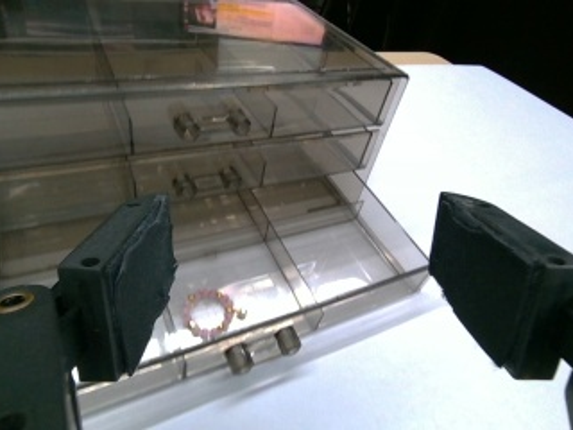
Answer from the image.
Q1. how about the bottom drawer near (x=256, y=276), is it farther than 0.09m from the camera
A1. Yes.

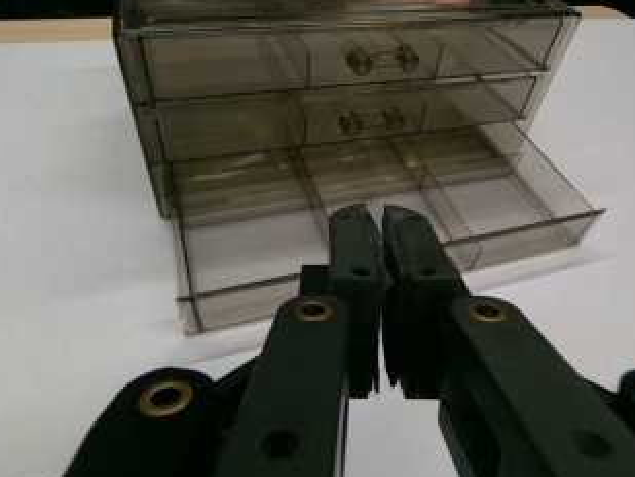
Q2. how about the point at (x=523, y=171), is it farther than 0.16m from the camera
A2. Yes.

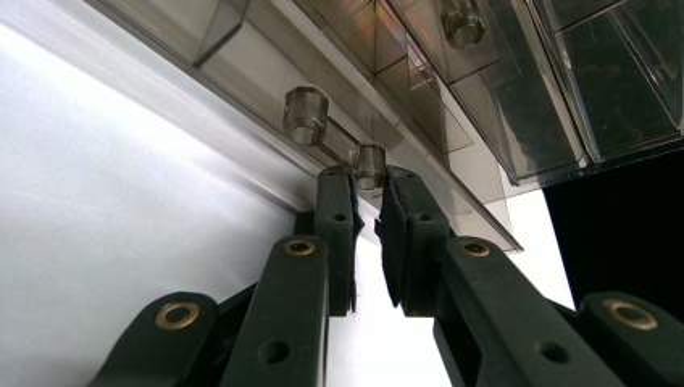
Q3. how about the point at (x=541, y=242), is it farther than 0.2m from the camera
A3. Yes.

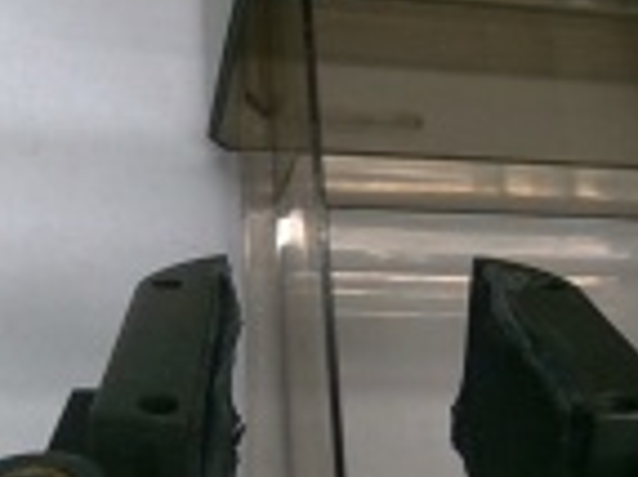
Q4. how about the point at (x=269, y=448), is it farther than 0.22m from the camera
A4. No.

